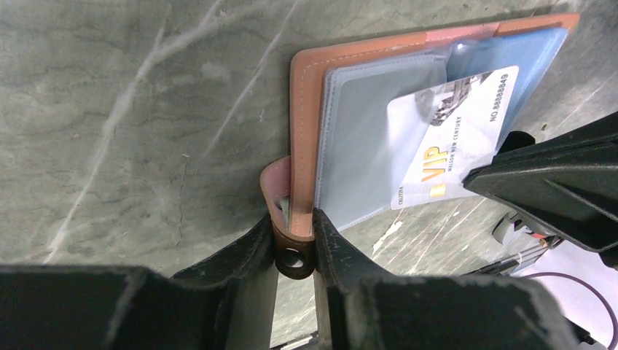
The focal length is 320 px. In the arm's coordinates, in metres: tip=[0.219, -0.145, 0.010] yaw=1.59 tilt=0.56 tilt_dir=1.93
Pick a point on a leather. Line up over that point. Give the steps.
Leather: pixel (288, 176)
Going straight down, the gripper lands at: (295, 213)
Offset right in the image ≈ -0.002 m
Offset up in the image ≈ 0.024 m
Image right, in the arm's axes = (cos(yaw), sin(yaw)) = (cos(1.59), sin(1.59)) = (-0.019, 1.000)
Image up, in the arm's axes = (-sin(yaw), cos(yaw)) = (-1.000, -0.019)
Move = offset right × image right + offset up × image up = -0.002 × (-0.019, 1.000) + 0.024 × (-1.000, -0.019) = (-0.024, -0.002) m
Goal = tip + move = (0.219, -0.145) + (-0.024, -0.002) = (0.195, -0.147) m
Distance to move = √((-0.024)² + (-0.002)²) = 0.024 m
Lined up before moving (within 0.02 m)? 0.024 ≥ 0.02, so no
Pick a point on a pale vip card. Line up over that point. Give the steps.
Pale vip card: pixel (466, 103)
Going straight down, the gripper lands at: (295, 213)
Offset right in the image ≈ 0.079 m
Offset up in the image ≈ 0.045 m
Image right, in the arm's axes = (cos(yaw), sin(yaw)) = (cos(1.59), sin(1.59)) = (-0.019, 1.000)
Image up, in the arm's axes = (-sin(yaw), cos(yaw)) = (-1.000, -0.019)
Move = offset right × image right + offset up × image up = 0.079 × (-0.019, 1.000) + 0.045 × (-1.000, -0.019) = (-0.047, 0.078) m
Goal = tip + move = (0.219, -0.145) + (-0.047, 0.078) = (0.172, -0.067) m
Distance to move = √((-0.047)² + 0.078²) = 0.091 m
Lined up before moving (within 0.02 m)? 0.091 ≥ 0.02, so no
